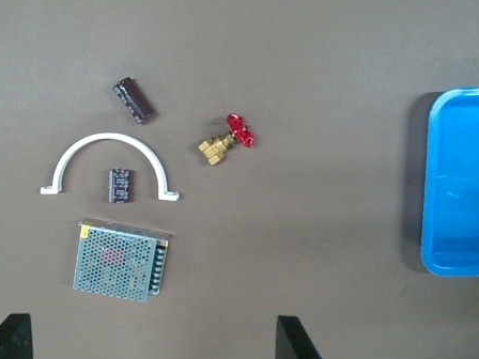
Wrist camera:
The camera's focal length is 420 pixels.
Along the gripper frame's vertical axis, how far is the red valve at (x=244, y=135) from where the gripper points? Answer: Up by 9.0 cm.
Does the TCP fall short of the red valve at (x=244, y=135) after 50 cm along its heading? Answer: Nope.
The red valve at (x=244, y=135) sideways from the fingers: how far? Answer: Right by 9.5 cm.
